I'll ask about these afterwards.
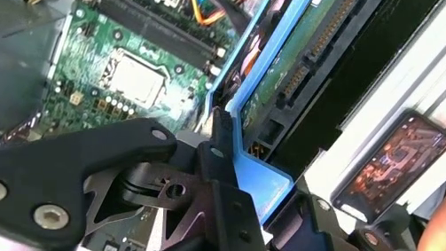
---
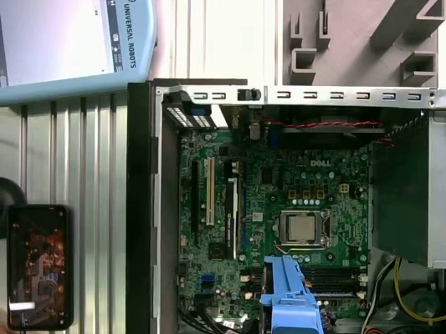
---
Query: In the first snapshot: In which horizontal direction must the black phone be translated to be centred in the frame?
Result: left
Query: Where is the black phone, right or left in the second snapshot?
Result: left
